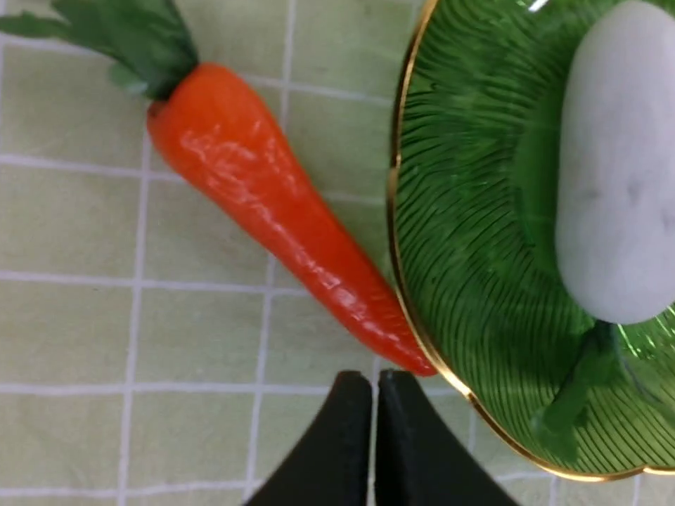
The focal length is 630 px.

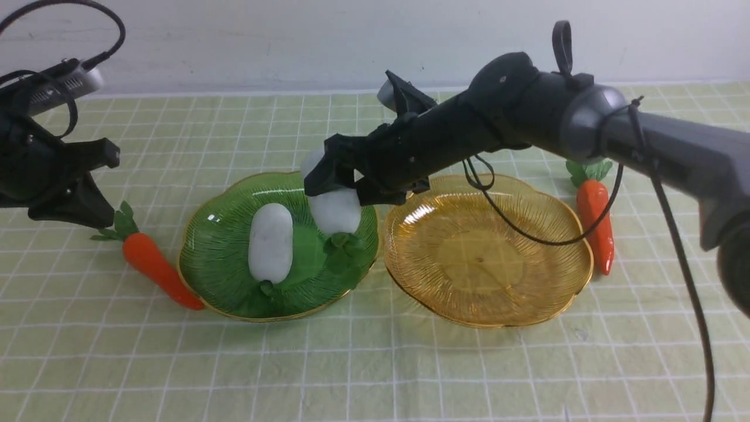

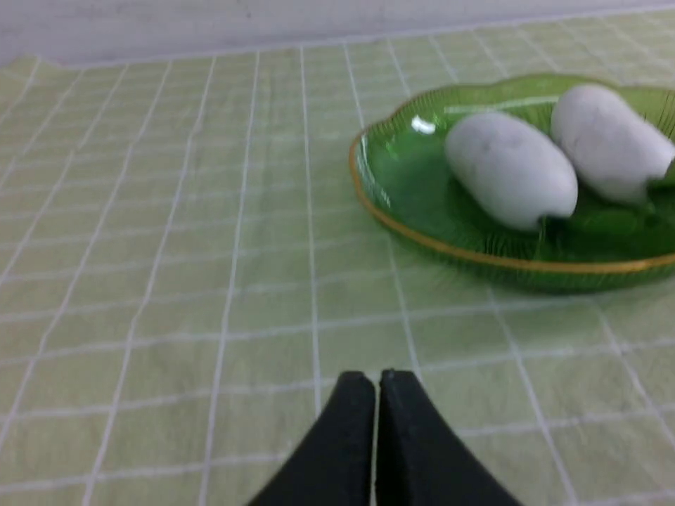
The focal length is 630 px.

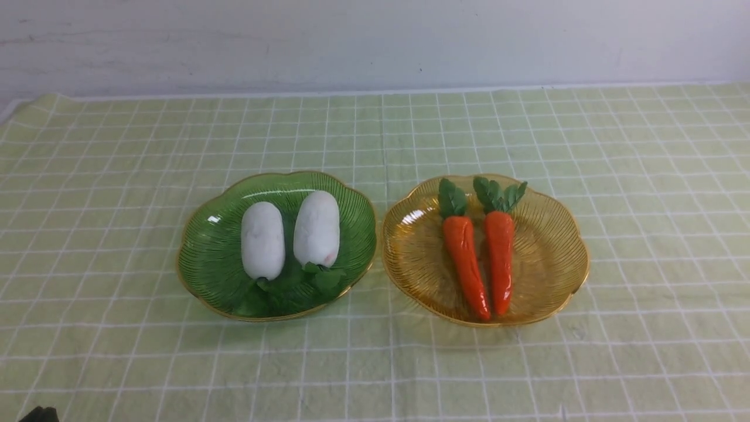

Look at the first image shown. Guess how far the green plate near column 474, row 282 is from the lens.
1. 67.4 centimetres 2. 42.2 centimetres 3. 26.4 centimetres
3
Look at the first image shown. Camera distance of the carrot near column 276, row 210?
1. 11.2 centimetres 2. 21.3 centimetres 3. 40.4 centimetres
2
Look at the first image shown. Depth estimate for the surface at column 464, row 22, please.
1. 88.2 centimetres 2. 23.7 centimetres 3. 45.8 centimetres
2
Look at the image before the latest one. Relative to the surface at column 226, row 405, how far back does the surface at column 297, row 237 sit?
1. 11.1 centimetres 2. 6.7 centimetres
1
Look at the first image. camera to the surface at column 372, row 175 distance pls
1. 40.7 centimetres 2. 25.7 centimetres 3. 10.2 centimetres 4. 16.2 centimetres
2
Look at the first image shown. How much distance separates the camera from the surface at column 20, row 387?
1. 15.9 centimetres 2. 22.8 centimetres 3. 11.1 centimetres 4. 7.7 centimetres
2
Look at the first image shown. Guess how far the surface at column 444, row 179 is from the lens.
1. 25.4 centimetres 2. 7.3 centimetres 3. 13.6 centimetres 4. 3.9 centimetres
1
